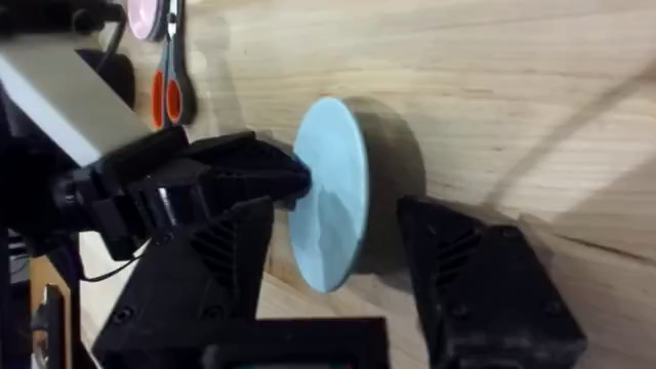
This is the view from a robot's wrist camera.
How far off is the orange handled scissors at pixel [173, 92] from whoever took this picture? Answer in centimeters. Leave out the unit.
39.1
